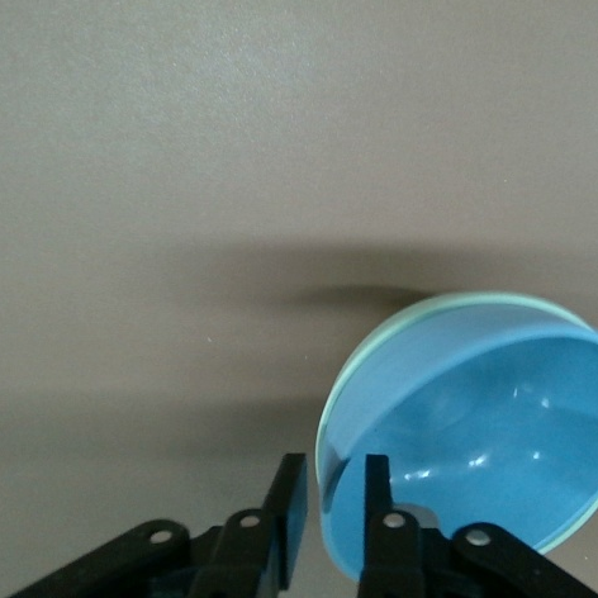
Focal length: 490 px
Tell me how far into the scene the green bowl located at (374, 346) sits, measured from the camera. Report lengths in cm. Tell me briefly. It's roughly 19.3 cm from the lens.
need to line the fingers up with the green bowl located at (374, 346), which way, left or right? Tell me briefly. That's right.
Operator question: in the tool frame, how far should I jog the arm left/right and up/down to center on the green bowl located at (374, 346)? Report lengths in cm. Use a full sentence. It's 1.3 cm to the right and 4.1 cm up in the gripper's frame.
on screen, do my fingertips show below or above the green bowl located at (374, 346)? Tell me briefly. In the image, the fingertips are below the green bowl located at (374, 346).
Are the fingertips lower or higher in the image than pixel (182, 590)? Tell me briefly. The fingertips are higher in the image.
